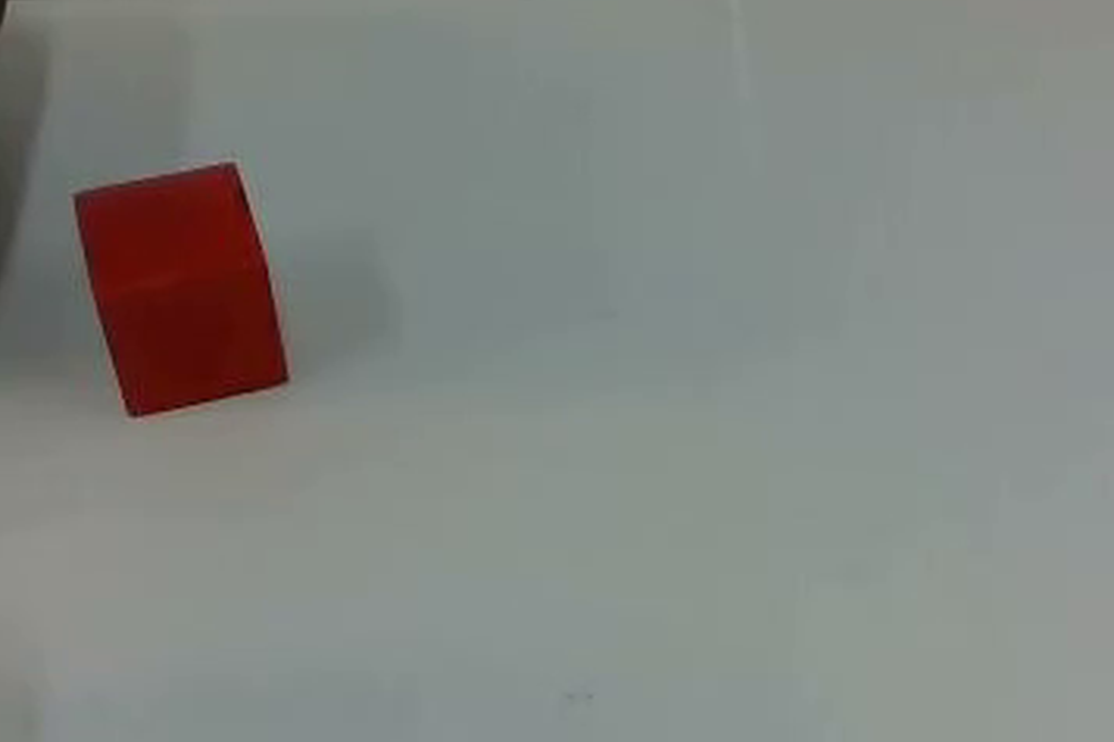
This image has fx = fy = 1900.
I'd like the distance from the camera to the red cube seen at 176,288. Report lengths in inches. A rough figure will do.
approx. 21 inches
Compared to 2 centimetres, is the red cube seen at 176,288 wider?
yes
